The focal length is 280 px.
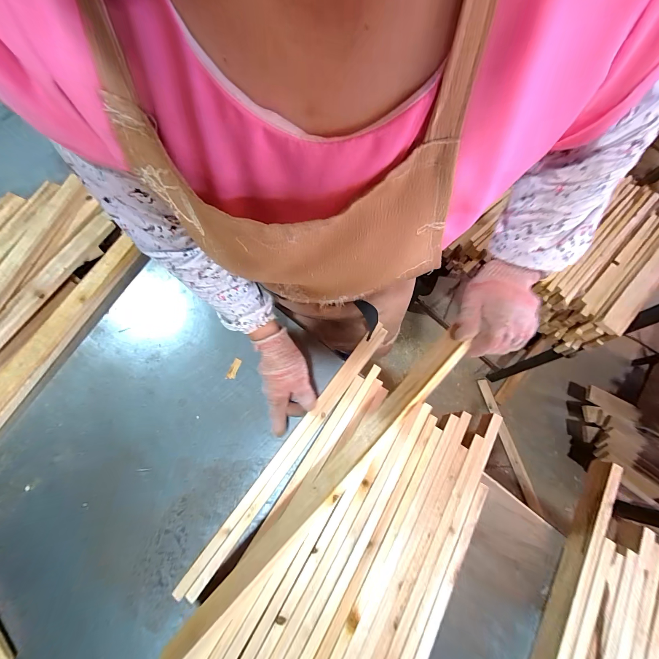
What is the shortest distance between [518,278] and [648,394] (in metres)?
1.190

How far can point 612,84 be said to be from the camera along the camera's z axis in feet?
0.485

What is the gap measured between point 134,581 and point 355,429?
1.283 ft

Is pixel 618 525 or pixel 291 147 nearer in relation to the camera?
pixel 291 147

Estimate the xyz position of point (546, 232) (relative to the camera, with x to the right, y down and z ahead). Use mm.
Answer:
(254, -114, 324)

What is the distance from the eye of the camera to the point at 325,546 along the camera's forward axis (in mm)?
391

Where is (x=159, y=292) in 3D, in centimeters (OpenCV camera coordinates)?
(-35.8, -7.8, 58.5)

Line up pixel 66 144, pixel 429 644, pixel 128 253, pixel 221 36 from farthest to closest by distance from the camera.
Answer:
pixel 128 253 > pixel 429 644 > pixel 66 144 > pixel 221 36

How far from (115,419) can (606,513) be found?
79.1 centimetres

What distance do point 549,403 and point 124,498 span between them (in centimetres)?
147.0

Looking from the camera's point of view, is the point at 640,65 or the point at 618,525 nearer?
the point at 640,65

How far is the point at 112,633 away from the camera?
1.261 ft

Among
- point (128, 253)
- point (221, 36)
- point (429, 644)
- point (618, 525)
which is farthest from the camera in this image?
point (128, 253)

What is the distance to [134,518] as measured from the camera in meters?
0.439

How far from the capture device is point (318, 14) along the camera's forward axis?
124 mm

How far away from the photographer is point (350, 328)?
2.047ft

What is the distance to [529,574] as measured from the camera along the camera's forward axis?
404mm

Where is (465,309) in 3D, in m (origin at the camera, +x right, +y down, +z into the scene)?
(0.172, -0.026, 0.350)

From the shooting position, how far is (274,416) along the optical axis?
44.2 cm

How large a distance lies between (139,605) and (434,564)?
0.422 m

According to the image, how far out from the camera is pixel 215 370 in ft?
1.732

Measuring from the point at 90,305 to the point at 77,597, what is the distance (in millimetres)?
477
